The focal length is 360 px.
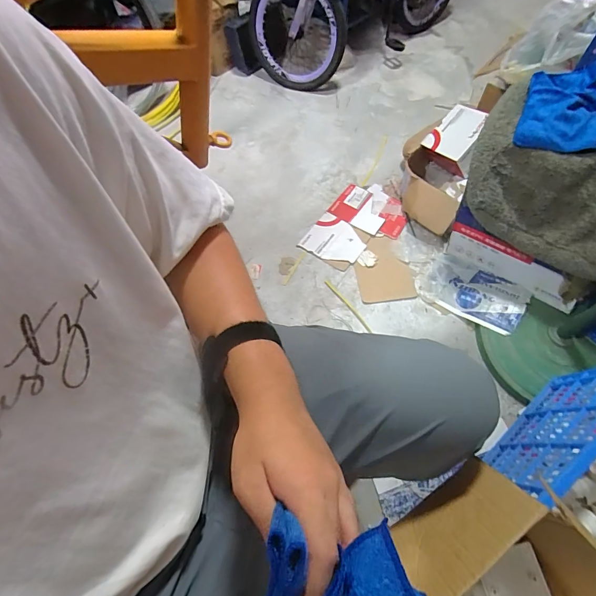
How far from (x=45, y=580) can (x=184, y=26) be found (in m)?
0.746

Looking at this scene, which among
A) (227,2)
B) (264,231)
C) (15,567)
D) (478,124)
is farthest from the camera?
(227,2)

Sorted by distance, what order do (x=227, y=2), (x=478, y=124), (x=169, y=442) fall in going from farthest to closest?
(x=227, y=2)
(x=478, y=124)
(x=169, y=442)

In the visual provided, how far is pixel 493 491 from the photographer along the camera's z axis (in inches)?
16.45

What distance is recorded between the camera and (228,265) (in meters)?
0.370

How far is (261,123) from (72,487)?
1543 millimetres

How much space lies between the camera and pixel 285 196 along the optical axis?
1.363 meters

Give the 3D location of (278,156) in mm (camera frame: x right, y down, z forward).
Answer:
(-66, -576, 1474)

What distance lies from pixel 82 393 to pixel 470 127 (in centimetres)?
124.6

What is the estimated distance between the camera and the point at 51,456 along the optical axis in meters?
0.247

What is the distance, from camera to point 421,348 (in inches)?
17.60

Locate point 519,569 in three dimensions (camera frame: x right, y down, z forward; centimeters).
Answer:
(31.0, 37.5, 48.0)

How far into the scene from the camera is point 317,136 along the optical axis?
1489 millimetres

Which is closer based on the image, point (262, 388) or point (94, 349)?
point (94, 349)

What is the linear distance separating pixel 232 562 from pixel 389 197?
121.0cm

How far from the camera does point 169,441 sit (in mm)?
331

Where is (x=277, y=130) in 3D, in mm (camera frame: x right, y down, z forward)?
(-71, -701, 1516)

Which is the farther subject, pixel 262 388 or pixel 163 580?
pixel 163 580

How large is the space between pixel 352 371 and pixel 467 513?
0.732 feet

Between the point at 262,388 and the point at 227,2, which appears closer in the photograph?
the point at 262,388

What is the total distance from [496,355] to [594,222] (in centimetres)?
43.2

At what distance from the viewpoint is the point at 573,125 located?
75.8cm

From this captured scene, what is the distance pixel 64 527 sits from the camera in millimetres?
264
